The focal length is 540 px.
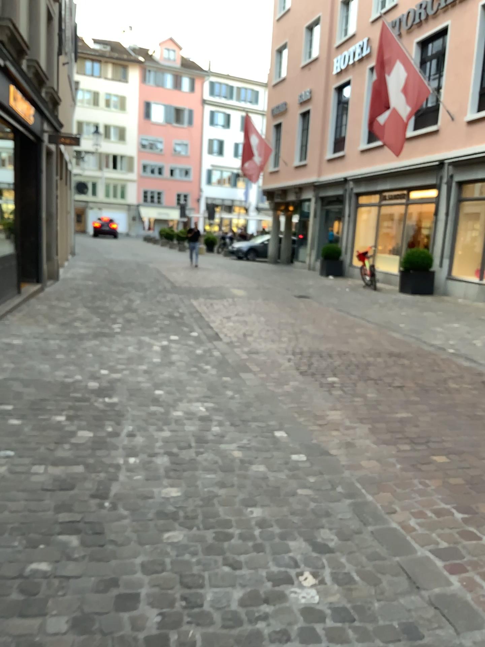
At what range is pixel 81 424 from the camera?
3.62 metres

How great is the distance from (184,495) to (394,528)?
3.38ft

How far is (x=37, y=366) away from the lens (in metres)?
4.88

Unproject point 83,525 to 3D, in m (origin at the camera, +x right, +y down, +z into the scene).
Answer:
(-0.70, 0.92, 2.40)

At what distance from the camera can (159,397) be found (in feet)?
14.2

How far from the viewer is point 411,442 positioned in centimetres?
364

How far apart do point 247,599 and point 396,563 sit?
27.6 inches

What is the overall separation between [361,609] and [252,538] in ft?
1.84

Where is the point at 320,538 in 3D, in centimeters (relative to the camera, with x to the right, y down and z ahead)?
(36, 100, 244)

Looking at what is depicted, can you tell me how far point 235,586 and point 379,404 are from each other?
2679mm

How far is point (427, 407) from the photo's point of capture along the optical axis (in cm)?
441

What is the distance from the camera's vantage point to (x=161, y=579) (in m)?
2.07

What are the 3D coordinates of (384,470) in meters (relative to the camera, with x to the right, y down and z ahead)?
(0.84, 0.91, 3.20)

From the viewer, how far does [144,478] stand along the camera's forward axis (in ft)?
9.57

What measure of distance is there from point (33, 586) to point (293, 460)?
5.64 feet

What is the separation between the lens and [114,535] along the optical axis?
2344 mm

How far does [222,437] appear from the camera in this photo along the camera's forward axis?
141 inches
